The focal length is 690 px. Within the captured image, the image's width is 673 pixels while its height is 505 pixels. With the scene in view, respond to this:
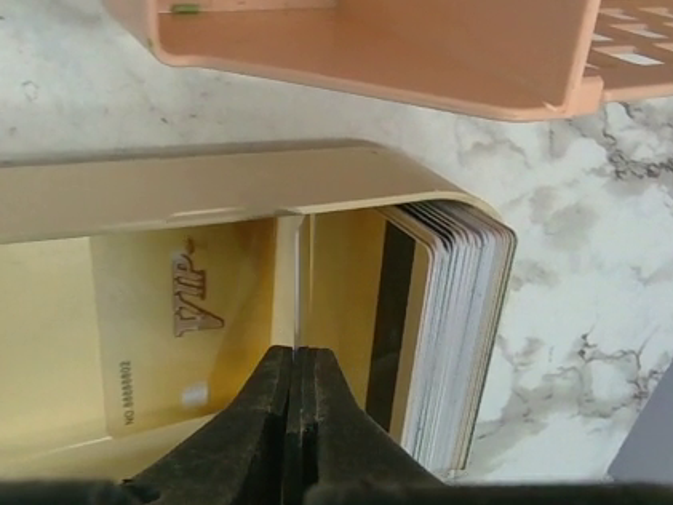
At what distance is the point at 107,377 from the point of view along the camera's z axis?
8.00 inches

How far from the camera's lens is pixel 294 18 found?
0.173 metres

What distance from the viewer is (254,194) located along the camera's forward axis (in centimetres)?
16.6

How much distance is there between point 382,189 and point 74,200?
0.073 m

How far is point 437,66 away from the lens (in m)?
0.142

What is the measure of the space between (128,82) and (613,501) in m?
0.164

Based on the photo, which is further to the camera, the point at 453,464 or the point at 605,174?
the point at 605,174

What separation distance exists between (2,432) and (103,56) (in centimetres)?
11.0

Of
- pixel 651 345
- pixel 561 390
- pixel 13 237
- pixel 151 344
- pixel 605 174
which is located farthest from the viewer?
pixel 651 345

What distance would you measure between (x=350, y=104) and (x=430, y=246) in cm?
6.0

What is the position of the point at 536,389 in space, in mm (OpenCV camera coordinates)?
(95, 65, 330)

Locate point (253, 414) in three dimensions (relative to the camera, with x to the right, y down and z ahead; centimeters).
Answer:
(-1.2, 2.4, 10.0)

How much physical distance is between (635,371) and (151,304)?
0.906 ft

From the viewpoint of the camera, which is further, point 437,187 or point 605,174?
point 605,174

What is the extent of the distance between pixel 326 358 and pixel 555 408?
0.248 m

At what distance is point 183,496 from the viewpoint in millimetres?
71

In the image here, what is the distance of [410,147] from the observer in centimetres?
22.5

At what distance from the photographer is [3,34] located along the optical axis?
155 mm

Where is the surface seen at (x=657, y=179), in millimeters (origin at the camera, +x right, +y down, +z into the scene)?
(137, -31, 296)

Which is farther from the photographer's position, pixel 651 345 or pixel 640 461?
pixel 640 461

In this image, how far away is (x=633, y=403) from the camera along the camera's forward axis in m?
0.385

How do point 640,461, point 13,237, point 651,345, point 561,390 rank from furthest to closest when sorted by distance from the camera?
point 640,461 → point 651,345 → point 561,390 → point 13,237

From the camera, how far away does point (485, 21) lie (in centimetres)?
13.6
